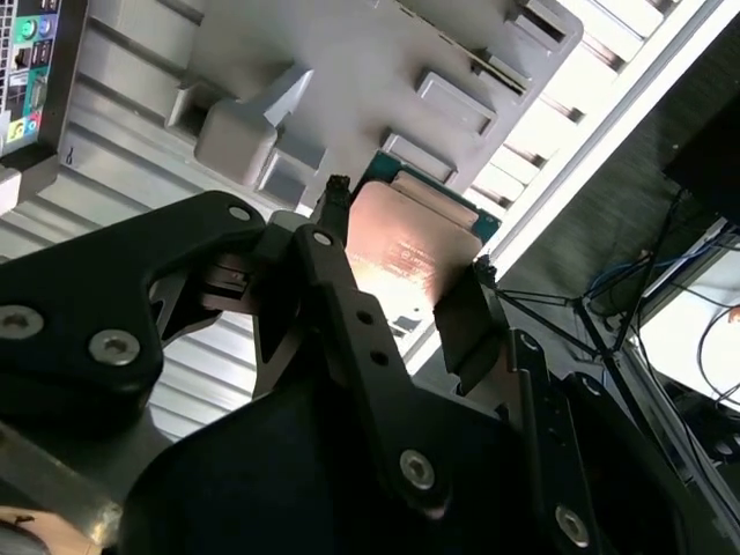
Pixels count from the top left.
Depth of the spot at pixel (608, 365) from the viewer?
~106.8 cm.
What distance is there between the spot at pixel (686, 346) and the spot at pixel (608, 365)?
~48.1 cm.
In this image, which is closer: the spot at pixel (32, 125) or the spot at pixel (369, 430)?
The spot at pixel (369, 430).
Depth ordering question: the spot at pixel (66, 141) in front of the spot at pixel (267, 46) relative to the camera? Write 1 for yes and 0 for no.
0
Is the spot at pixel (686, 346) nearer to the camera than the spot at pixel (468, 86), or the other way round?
The spot at pixel (468, 86).
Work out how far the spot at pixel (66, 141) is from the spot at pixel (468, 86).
~30.8 cm.
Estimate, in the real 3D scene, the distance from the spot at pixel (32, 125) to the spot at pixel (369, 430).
~37.2 cm.
